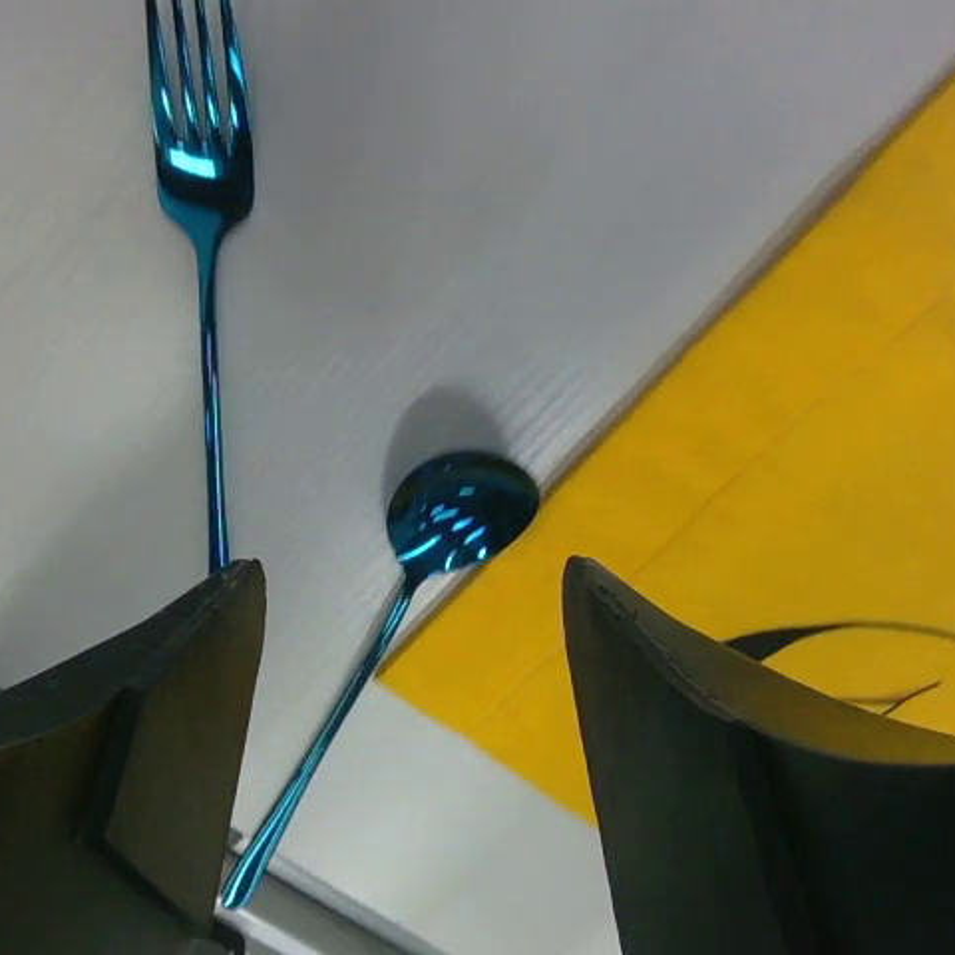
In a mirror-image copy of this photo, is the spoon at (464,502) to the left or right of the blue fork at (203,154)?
Left.

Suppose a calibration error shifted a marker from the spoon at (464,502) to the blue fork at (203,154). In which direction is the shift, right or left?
Left.

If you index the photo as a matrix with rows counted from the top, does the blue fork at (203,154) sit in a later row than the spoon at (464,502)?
No.

